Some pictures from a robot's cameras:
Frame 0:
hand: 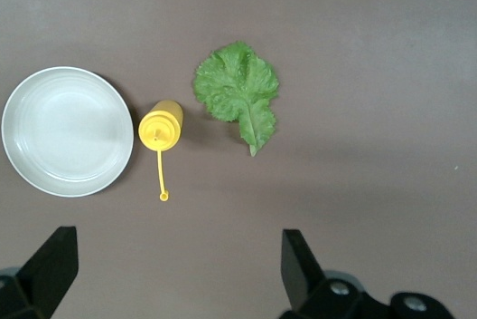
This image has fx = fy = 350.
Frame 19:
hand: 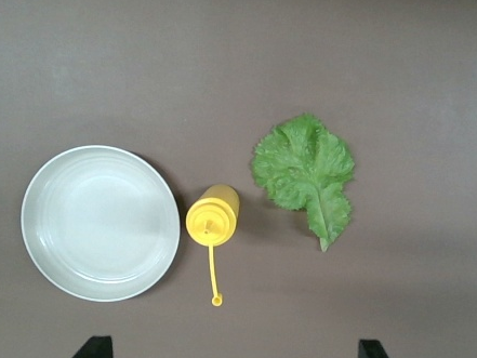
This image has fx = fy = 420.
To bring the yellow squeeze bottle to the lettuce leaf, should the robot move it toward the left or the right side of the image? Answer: right
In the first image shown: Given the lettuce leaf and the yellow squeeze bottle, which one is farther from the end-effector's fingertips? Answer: lettuce leaf
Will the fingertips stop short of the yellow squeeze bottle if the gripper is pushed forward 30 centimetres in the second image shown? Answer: nope
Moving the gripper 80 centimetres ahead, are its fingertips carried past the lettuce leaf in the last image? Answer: yep
